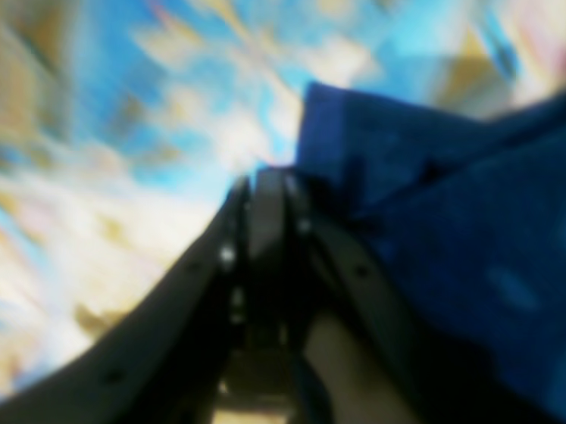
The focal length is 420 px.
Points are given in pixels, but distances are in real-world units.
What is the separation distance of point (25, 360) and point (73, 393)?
0.320ft

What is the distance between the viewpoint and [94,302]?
12.4 centimetres

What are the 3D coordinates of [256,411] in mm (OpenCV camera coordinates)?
(-9, 64, 130)

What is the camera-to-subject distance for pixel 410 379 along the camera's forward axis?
0.057 meters

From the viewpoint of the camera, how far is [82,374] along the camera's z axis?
0.185 feet

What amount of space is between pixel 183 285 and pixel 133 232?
1.97 inches

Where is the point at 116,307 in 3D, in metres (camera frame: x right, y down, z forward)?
(-0.051, 0.029, 0.124)

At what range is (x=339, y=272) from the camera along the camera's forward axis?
0.079 meters

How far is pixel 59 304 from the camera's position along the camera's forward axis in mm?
124

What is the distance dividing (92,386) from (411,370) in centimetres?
4.4

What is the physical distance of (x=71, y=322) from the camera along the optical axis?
126 mm

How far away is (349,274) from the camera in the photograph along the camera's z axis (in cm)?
7.8

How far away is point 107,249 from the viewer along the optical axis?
0.120 meters

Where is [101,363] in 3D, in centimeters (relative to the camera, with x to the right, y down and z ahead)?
(-2.6, 2.2, 5.8)

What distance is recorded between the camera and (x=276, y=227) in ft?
0.309
